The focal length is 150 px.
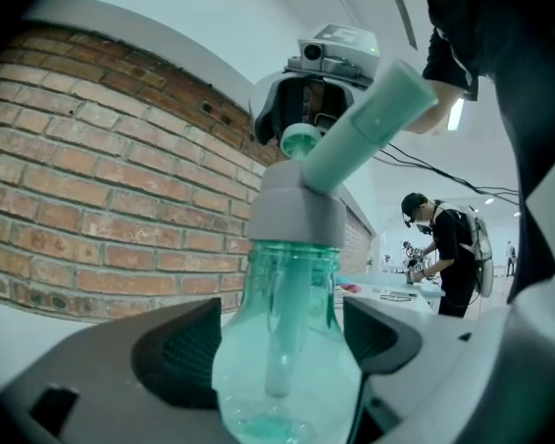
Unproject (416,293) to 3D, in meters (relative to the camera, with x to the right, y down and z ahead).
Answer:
(0.778, 0.400, 0.585)

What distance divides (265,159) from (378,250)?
2.633 m

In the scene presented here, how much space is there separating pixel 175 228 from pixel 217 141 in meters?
0.287

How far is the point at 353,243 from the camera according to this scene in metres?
1.546

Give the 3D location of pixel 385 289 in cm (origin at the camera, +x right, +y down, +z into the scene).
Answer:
(66.2, 41.4, 72.8)

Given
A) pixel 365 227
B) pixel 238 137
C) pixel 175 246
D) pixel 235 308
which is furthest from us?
pixel 365 227

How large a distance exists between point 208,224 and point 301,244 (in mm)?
378

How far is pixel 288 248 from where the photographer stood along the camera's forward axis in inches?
2.71

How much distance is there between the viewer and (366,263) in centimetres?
208.0

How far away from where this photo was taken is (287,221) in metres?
0.069

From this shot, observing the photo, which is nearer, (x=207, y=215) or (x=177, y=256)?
(x=177, y=256)

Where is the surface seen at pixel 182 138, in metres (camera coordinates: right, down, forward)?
(-0.256, -0.226, 0.335)

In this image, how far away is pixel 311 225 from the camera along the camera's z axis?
68 mm

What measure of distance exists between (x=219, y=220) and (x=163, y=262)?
0.184 m

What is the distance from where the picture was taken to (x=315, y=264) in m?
0.069

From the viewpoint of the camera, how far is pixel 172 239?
0.313 meters

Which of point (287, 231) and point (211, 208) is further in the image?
point (211, 208)

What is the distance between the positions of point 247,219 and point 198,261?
0.204 metres

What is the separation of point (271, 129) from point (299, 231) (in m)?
0.092

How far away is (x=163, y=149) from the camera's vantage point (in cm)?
29.9

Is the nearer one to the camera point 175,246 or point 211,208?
point 175,246

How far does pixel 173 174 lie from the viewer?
1.052ft

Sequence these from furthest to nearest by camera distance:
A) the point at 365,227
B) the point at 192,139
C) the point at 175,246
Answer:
1. the point at 365,227
2. the point at 192,139
3. the point at 175,246
